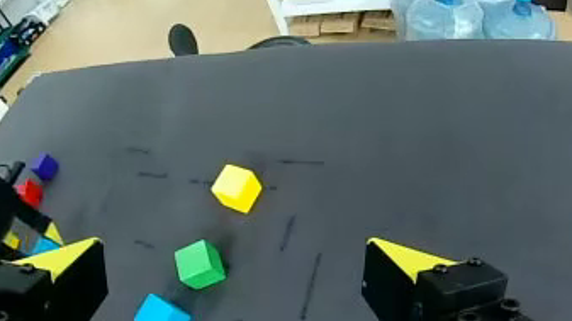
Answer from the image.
Prompt: Using screen coordinates where y increases downward, is the dy needed to move a cursor from the yellow cube seen at (238, 189) to the green cube seen at (199, 265) positive or negative?
Response: Positive

Prompt: A shout from the camera bounces off each object. Which of the yellow cube seen at (238, 189) or the purple cube seen at (44, 165) sends its echo back quicker?
Response: The yellow cube

Prompt: Cropping away the upper part of the picture bit by bit, which of the purple cube seen at (44, 165) or the green cube seen at (199, 265) is the last to remain?
Response: The green cube

Prompt: If a person looks straight into the lens, is the purple cube seen at (44, 165) on their right side relative to the yellow cube seen at (238, 189)?
Response: Yes

Prompt: Suppose a cable pulls the purple cube seen at (44, 165) and the green cube seen at (199, 265) toward the lens at the same speed. Does the green cube seen at (199, 265) arrive first?
Response: Yes

Prompt: From the camera's view, which side of the purple cube seen at (44, 165) should I push, left or right, to slide it toward the green cube seen at (199, 265)?
Response: Left

